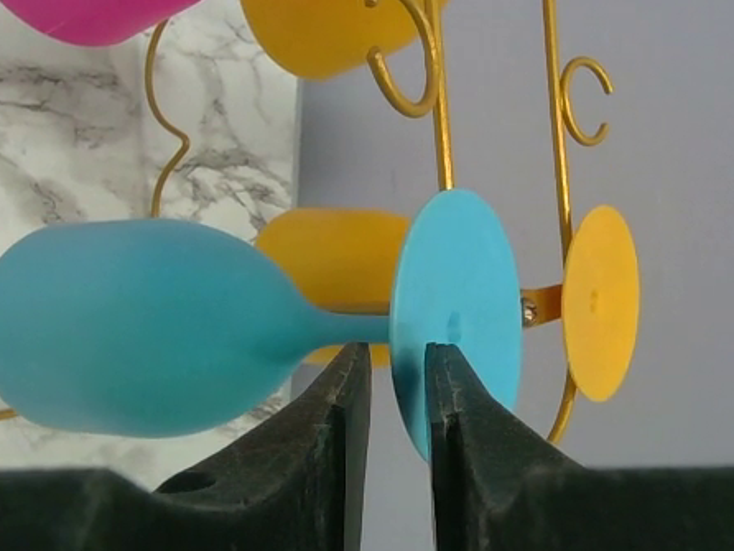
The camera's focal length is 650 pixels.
(1) farther from camera: point [552, 48] than point [346, 393]?
A) No
B) Yes
Solution: B
(2) What is the depth value of point [23, 185]?
A) 19 cm
B) 28 cm
C) 42 cm
D) 61 cm
Solution: C
(3) Taking 100 cm as the threshold, is point [478, 91] beyond it from the camera?
A) No
B) Yes
Solution: A
(4) Farther one, point [348, 288] or point [435, 426]?
A) point [348, 288]
B) point [435, 426]
Solution: A
(5) Camera distance of point [43, 300]?
A) 7 cm
B) 22 cm
C) 37 cm
D) 13 cm
Solution: B
